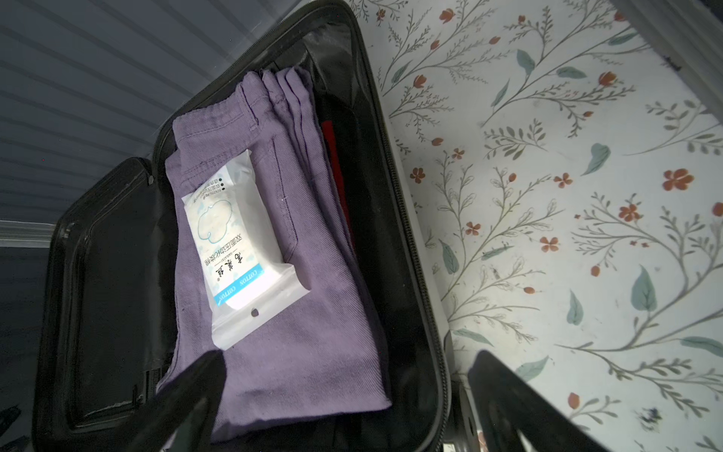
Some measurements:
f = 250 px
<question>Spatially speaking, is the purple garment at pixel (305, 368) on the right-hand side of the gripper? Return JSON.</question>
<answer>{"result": false}</answer>
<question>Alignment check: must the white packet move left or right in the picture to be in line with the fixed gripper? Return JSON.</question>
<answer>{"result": "right"}</answer>
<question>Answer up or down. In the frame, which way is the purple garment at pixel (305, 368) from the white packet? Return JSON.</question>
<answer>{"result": "down"}</answer>
